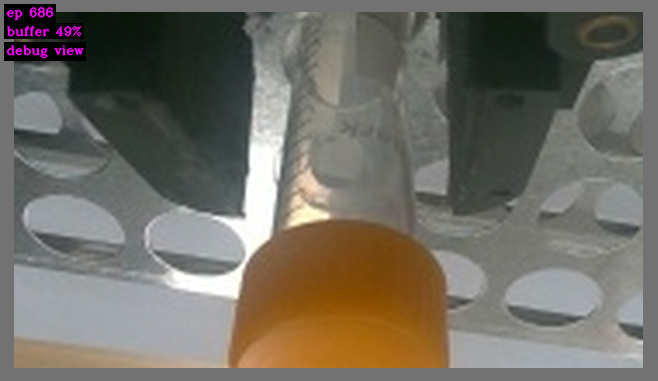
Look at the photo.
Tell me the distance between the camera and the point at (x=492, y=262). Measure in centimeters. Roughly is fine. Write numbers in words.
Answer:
fourteen centimetres
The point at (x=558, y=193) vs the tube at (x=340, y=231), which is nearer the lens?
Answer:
the tube at (x=340, y=231)
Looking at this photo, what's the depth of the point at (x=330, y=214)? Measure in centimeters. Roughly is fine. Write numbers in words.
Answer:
eight centimetres
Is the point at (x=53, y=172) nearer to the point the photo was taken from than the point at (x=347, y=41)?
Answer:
nope
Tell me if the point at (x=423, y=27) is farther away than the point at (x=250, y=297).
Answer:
yep
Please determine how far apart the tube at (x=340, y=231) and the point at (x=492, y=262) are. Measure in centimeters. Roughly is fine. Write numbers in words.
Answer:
eight centimetres
